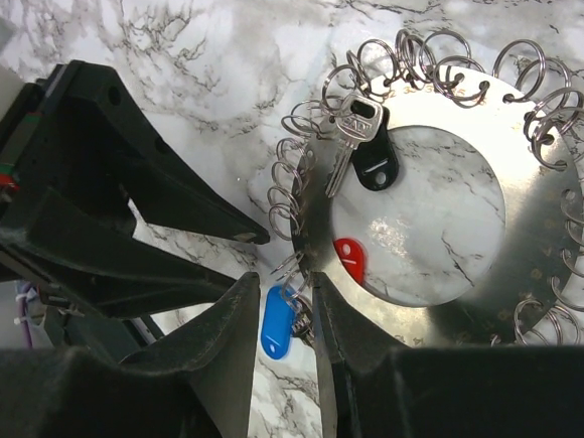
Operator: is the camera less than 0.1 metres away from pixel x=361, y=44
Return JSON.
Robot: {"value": false}
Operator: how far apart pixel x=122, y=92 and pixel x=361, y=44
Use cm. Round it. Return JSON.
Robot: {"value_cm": 12}
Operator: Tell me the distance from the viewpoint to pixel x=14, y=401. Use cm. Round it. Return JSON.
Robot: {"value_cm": 3}
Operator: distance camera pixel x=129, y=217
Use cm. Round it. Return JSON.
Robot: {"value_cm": 22}
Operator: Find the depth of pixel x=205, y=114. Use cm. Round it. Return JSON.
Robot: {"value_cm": 28}
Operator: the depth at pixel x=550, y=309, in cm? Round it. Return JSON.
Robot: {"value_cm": 16}
